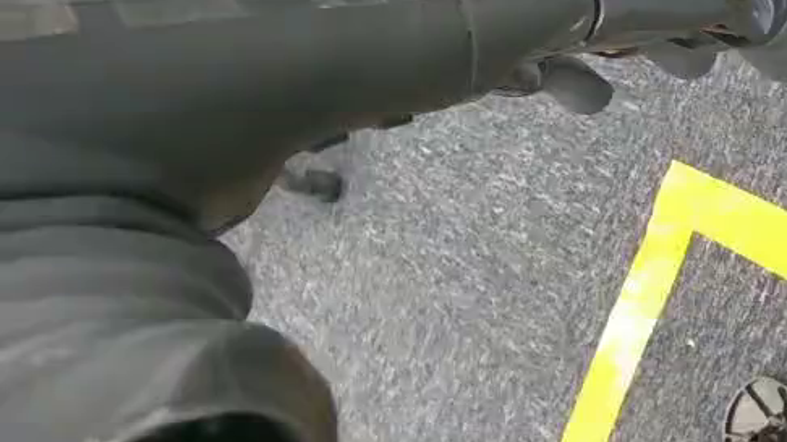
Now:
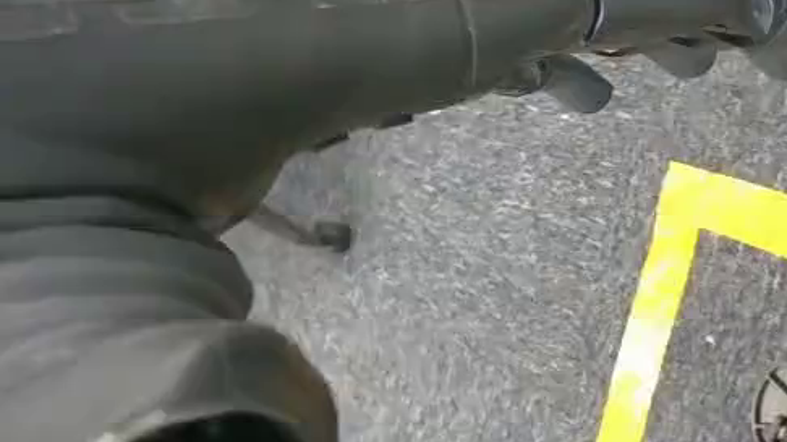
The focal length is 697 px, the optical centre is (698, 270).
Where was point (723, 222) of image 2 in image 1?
[717, 229]
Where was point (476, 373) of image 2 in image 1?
[454, 342]
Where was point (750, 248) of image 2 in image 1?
[741, 258]
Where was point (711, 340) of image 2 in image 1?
[692, 344]
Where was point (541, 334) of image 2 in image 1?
[523, 313]
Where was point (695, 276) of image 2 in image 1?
[683, 277]
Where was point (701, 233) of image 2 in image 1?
[695, 237]
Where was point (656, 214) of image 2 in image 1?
[652, 211]
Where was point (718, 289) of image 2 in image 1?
[704, 294]
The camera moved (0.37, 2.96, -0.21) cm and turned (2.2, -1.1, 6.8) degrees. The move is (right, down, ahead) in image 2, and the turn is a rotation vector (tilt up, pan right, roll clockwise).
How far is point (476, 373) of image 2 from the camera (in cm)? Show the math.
Same point in image 1: (454, 342)
Lens distortion: small
With the camera's turn undone = (454, 342) rotated by (-2.2, 1.1, -6.8) degrees = (479, 396)
Disparity in y = 396 - 373 = 23 px
Pixels from centre = 396 - 270 = 126 px
Depth = (focal length × move down - pixels from centre × move ahead) / disparity = (697 × 2.96 - 126 × (-0.21)) / 23 = (2063.12 - (-26.46)) / 23 = 2089.58 / 23 = 90.9 cm
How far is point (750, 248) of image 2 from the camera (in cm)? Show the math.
Same point in image 1: (741, 258)
Lens distortion: small
With the camera's turn undone = (741, 258) rotated by (-2.2, 1.1, -6.8) degrees = (754, 279)
Disparity in y = 279 - 248 = 31 px
Pixels from centre = 279 - 270 = 9 px
Depth = (focal length × move down - pixels from centre × move ahead) / disparity = (697 × 2.96 - 9 × (-0.21)) / 31 = (2063.12 - (-1.89)) / 31 = 2065.01 / 31 = 66.6 cm
